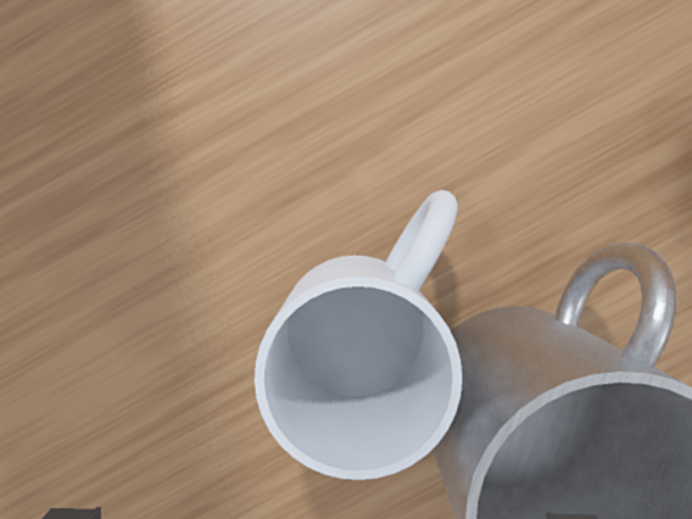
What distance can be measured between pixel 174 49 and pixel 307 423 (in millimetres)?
170

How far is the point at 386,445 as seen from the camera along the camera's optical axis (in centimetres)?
21.9

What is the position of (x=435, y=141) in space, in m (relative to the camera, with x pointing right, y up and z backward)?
(0.040, 0.052, -0.274)

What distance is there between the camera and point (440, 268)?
279 millimetres

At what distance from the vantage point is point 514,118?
27.3 centimetres

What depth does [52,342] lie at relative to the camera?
0.927 feet

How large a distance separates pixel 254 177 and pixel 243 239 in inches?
1.12

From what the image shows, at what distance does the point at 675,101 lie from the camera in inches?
10.72

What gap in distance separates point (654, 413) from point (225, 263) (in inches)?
7.31

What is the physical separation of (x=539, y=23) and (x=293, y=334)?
17.5cm

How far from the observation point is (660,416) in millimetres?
225

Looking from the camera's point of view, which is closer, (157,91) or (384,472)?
(384,472)

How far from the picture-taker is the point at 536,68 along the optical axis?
271mm

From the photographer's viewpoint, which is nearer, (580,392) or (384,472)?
(384,472)

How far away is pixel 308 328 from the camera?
278 mm

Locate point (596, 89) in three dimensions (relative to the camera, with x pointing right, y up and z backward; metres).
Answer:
(0.111, 0.075, -0.272)
